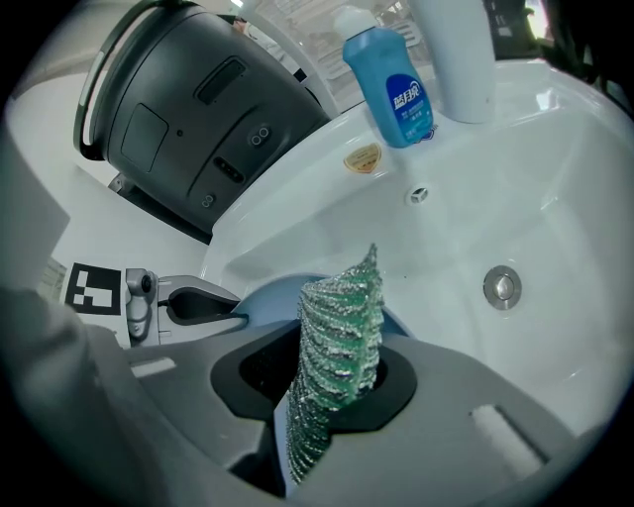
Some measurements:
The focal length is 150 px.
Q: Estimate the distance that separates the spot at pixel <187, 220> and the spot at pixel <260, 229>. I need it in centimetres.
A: ~43.4 centimetres
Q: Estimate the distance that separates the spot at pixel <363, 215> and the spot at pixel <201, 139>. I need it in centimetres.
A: ~39.8 centimetres
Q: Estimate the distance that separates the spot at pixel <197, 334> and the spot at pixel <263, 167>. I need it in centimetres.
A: ~37.4 centimetres
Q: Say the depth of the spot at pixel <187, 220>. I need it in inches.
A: Somewhere near 16.4 inches.
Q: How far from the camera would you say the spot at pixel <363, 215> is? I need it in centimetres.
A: Close to 13.9 centimetres.
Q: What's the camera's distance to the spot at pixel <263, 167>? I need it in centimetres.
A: Close to 34.6 centimetres.
